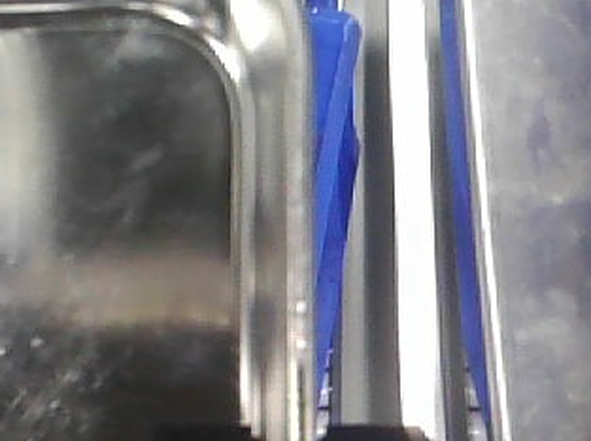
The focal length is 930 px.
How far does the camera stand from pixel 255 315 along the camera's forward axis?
0.160m

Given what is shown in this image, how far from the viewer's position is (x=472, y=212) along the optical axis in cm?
22.7

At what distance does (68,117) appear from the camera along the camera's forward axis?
0.560ft

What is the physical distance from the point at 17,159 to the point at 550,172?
0.125 metres

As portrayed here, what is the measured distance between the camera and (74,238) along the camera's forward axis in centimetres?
16.7

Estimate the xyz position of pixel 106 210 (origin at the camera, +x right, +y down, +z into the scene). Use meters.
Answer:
(-0.034, -0.002, 0.167)

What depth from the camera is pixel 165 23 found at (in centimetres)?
17.3

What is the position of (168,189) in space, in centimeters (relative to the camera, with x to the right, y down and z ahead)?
(-2.3, -0.6, 16.8)

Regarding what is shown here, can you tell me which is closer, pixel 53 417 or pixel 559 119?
pixel 53 417

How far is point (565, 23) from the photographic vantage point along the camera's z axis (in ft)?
0.821

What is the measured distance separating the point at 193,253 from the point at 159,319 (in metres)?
0.013

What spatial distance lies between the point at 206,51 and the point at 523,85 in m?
0.100

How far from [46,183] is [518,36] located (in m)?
0.137

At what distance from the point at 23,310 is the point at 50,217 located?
0.057ft

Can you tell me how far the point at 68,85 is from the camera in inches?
6.75

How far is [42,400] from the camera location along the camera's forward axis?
0.528 ft

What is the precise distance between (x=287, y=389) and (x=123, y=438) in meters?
0.040

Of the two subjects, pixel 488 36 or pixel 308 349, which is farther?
pixel 488 36

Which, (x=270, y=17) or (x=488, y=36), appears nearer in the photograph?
(x=270, y=17)

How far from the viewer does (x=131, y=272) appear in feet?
0.538

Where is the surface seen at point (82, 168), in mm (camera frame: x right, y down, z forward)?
(-39, -9, 169)
